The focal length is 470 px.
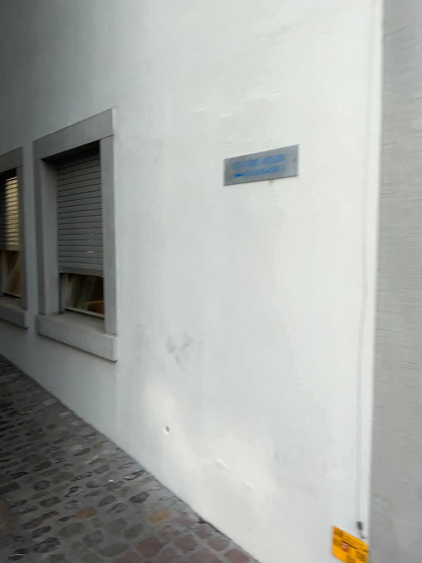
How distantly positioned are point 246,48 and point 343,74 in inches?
19.6

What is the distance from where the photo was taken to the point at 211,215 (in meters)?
2.05

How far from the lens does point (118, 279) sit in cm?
265

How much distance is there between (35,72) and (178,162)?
77.2 inches

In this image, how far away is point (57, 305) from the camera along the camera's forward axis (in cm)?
361

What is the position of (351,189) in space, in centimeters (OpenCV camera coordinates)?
(45, -29, 150)

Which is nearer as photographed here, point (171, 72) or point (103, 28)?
point (171, 72)

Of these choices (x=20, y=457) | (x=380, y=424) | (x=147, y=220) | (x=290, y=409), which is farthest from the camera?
(x=20, y=457)

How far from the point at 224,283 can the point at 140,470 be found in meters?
1.23

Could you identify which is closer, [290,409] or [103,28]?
[290,409]

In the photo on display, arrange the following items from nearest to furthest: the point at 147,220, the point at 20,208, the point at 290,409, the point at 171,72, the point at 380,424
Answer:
the point at 380,424
the point at 290,409
the point at 171,72
the point at 147,220
the point at 20,208

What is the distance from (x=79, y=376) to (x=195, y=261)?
58.5 inches

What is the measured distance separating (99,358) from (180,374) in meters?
0.82

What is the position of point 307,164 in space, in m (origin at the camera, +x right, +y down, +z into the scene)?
(0.33, -0.40, 1.63)

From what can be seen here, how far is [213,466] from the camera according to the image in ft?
6.99

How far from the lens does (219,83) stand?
1955 millimetres

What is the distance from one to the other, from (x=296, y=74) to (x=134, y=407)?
74.5 inches

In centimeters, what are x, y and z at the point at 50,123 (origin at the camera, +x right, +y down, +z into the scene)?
(-113, -110, 327)

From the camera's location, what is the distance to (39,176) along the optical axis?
3555 mm

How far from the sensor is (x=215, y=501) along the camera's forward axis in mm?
2131

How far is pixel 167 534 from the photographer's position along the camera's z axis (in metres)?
2.09

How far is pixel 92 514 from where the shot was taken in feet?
7.18

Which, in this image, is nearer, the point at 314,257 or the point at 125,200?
the point at 314,257
